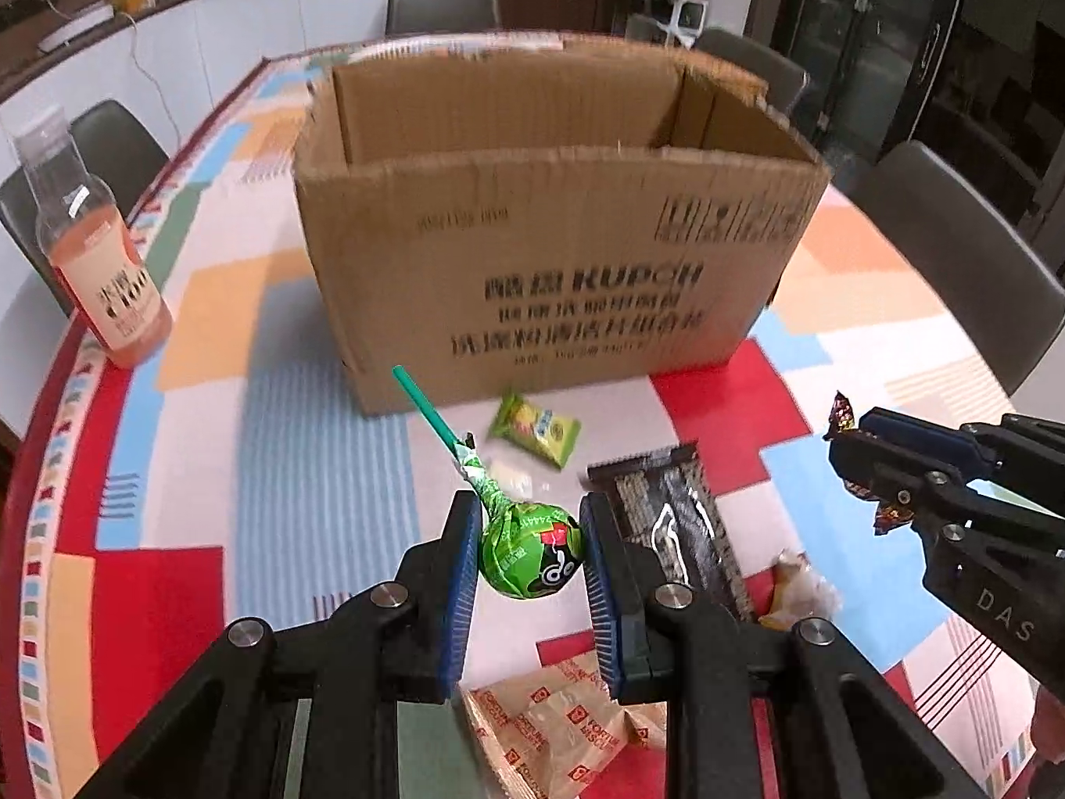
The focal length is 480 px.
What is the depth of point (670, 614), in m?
0.072
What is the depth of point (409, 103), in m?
0.242
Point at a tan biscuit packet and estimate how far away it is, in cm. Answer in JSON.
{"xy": [546, 729], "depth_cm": 14.0}
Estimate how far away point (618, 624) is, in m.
0.073
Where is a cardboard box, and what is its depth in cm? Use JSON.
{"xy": [589, 211], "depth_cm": 17.1}
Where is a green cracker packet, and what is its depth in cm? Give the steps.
Pixel: (546, 433)
Edge pixels: (497, 413), (573, 447)
Size in pixels = sqrt((573 - 497)^2 + (447 - 413)^2) = 83 px
Actual size ≈ 4.4 cm
Depth = focal length * actual size / size in pixels = 480 * 4.4 / 83 = 25.4 cm
